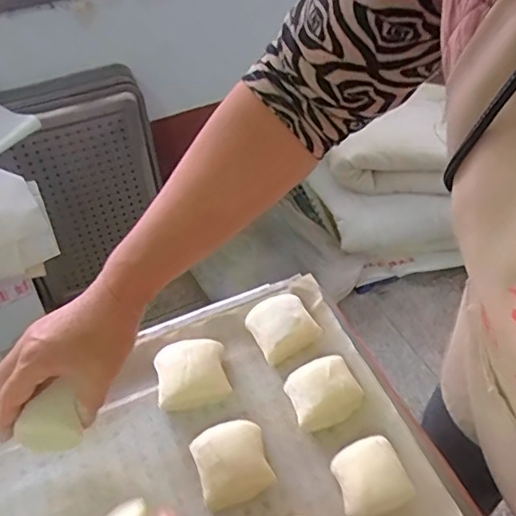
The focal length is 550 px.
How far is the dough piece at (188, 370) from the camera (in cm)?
54.8
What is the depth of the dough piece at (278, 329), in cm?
58.1
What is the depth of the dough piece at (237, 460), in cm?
49.6
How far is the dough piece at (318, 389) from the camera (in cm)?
53.8
